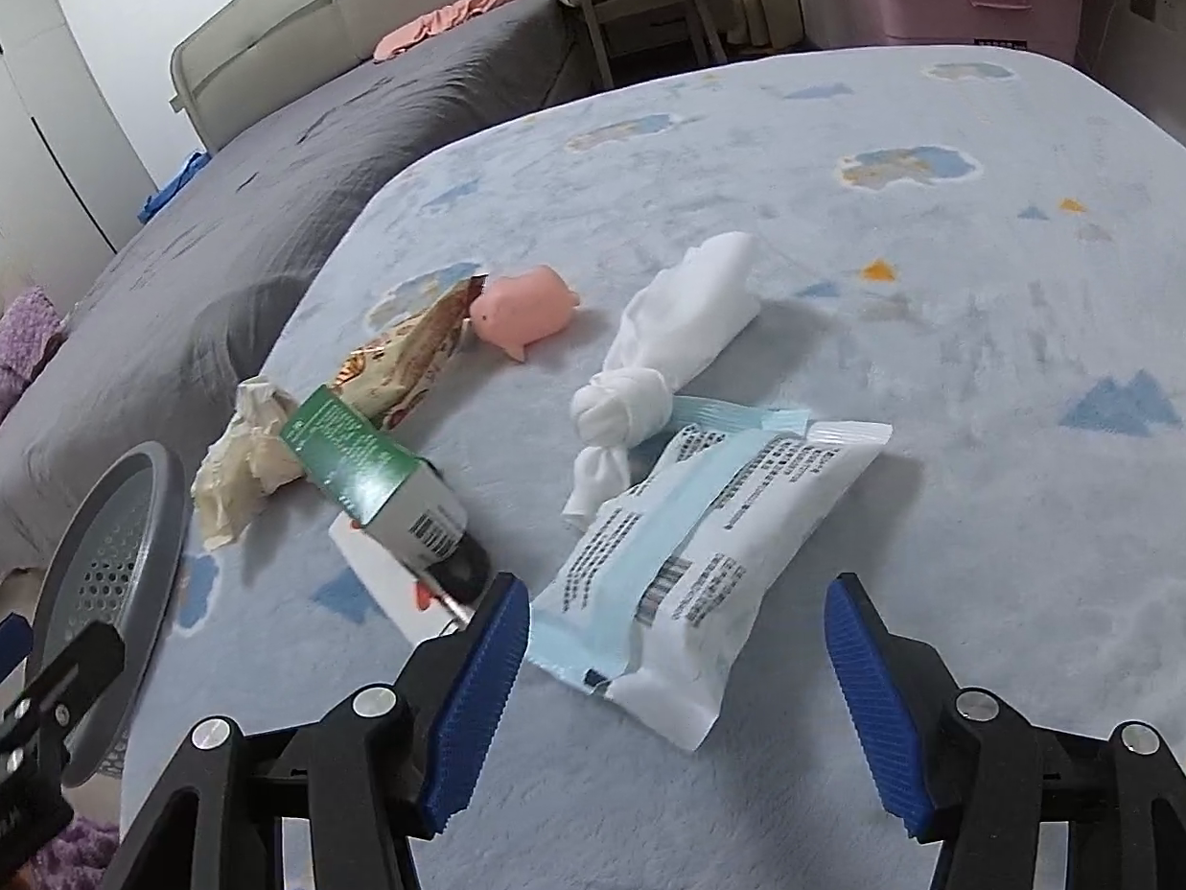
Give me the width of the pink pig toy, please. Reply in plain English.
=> To fit around the pink pig toy, the fingers should spread 1.8 inches.
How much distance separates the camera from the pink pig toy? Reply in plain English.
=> The pink pig toy sits 9.8 inches from the camera.
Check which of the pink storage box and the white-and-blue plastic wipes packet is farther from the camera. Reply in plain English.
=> As for the pink storage box and the white-and-blue plastic wipes packet, the farther away is the pink storage box.
